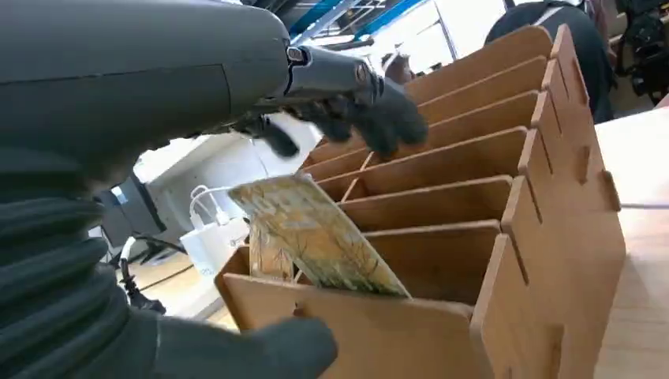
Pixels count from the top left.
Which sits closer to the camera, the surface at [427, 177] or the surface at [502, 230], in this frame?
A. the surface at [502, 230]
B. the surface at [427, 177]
A
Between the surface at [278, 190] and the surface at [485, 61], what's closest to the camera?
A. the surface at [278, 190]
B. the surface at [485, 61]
A
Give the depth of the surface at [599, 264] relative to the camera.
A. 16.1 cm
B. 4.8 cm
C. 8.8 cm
A
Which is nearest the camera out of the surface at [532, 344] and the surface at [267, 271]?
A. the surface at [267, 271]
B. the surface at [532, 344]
B
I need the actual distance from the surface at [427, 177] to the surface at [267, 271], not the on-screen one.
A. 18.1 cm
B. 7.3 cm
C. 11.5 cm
C
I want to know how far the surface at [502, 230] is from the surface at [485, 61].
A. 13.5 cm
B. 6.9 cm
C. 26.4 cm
A
